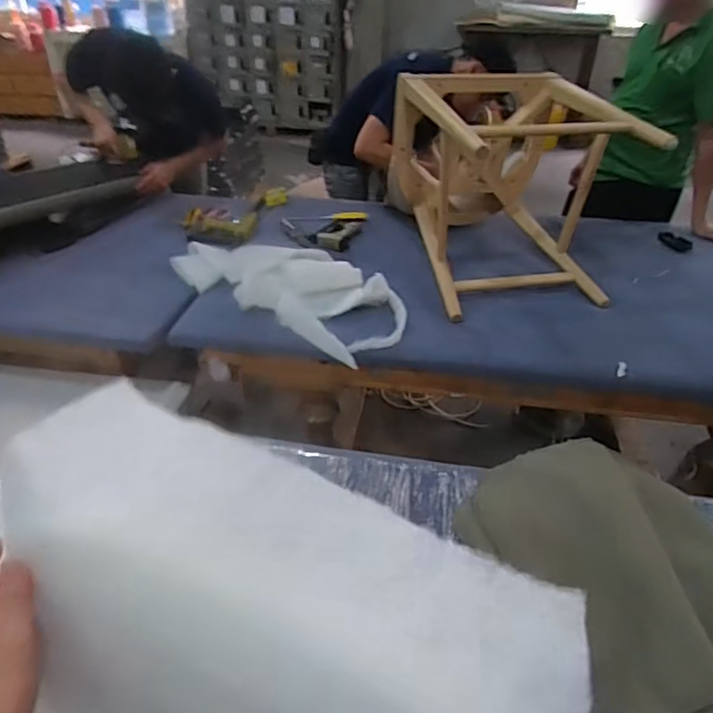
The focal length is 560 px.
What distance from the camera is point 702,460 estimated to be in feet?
4.71

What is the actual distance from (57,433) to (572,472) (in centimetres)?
86.3

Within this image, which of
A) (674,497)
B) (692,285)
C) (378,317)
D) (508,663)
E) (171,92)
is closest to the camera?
(508,663)

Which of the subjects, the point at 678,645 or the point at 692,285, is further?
the point at 692,285

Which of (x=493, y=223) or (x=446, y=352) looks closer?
(x=446, y=352)

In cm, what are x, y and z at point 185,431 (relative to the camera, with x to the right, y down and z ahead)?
(-16.6, 7.2, 54.5)

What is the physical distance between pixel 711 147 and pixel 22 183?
91.15 inches

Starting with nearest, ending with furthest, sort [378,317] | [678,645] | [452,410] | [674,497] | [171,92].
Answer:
1. [678,645]
2. [674,497]
3. [378,317]
4. [171,92]
5. [452,410]

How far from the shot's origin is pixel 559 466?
1.05 meters

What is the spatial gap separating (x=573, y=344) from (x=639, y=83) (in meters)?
1.06

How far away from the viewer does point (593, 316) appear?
138.1 centimetres

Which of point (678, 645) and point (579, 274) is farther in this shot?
point (579, 274)

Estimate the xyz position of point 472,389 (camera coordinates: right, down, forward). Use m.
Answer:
(0.288, 0.083, 1.399)

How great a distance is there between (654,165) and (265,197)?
132.8 cm

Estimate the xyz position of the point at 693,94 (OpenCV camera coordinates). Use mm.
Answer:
(999, -777, 1666)

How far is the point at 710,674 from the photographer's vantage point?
773 mm

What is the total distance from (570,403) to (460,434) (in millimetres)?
862

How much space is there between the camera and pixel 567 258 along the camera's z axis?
1579 mm

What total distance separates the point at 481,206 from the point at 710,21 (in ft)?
2.58

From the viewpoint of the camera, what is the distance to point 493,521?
1.05 metres

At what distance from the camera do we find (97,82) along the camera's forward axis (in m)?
1.77

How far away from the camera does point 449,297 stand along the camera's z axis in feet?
4.73

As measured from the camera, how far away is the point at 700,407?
3.784 feet
